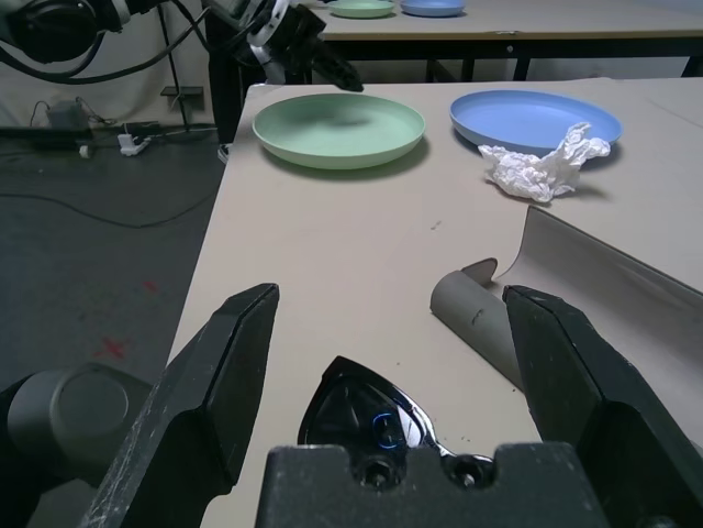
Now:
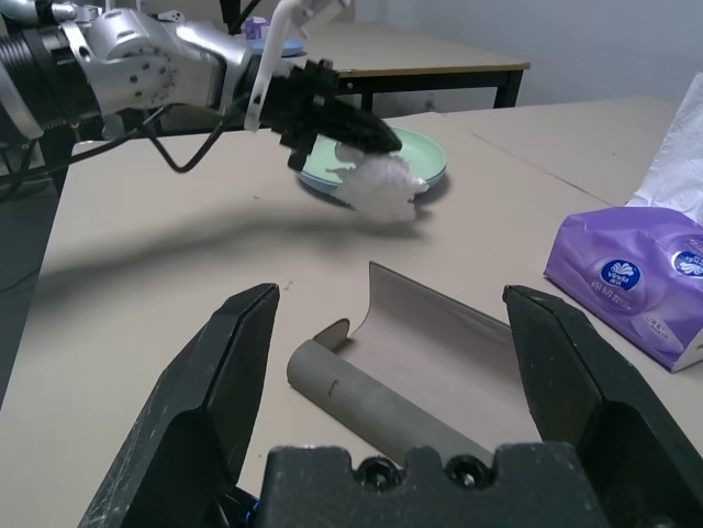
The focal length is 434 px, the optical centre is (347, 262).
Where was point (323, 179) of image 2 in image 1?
[478, 132]
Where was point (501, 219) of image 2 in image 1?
[681, 193]
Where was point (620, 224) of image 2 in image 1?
out of view
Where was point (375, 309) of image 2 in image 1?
[524, 256]
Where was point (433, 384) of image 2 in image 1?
hidden
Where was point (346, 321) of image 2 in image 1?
[494, 261]
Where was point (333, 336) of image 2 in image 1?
[480, 273]
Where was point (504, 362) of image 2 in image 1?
[671, 328]
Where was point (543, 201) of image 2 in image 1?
out of view
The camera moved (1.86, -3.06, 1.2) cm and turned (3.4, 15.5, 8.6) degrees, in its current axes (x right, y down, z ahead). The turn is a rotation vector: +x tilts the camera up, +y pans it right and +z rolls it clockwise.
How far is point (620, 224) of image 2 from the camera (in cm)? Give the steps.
Same point in image 1: out of view, so can't triangulate
Depth ~ 31.4 cm
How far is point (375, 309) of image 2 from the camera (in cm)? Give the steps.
Same point in image 1: (524, 256)
Lens distortion: small
Without the rotation = (524, 256) rotated by (-3.4, -15.5, -8.6) degrees = (397, 265)
Parallax in y = 265 - 309 = -44 px
Pixels from centre = 265 - 262 = 3 px
Depth = (focal length * move down - pixels from centre * move ahead) / parallax = (434 * (-3.06) - 3 * 1.2) / (-44) = (-1328.04 - 3.6) / (-44) = -1331.64 / (-44) = 30.3 cm
